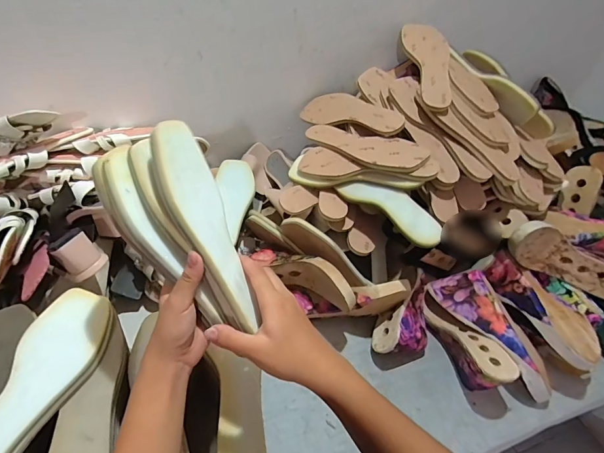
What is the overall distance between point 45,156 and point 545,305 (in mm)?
884

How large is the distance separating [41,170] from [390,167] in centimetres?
59.6

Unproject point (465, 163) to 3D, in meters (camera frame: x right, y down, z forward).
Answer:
(0.284, -0.110, 0.665)

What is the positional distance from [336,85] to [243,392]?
694mm

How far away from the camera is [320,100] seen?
0.817m

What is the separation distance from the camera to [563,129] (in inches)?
41.34

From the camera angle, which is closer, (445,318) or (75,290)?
(75,290)

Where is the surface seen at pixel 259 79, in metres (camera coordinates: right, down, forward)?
(-0.094, -0.316, 0.777)

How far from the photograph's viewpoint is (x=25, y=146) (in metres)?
0.566

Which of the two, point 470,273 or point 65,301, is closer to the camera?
point 65,301

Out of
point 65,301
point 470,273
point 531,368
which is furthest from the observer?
point 470,273

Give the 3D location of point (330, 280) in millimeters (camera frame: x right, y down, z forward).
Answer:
(45, 88, 601)

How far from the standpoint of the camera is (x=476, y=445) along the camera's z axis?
1.910 feet

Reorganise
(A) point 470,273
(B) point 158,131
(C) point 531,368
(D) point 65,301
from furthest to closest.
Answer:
(A) point 470,273 > (C) point 531,368 > (D) point 65,301 > (B) point 158,131

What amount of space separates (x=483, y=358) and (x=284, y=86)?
0.648 m

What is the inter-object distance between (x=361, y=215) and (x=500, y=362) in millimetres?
334

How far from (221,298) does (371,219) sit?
45.2cm

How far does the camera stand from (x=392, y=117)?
68.6cm

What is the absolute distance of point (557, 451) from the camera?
1.319 meters

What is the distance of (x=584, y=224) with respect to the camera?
0.721 meters

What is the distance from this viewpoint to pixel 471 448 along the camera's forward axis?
22.82 inches

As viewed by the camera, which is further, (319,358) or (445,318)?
(445,318)

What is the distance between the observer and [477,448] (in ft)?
1.903
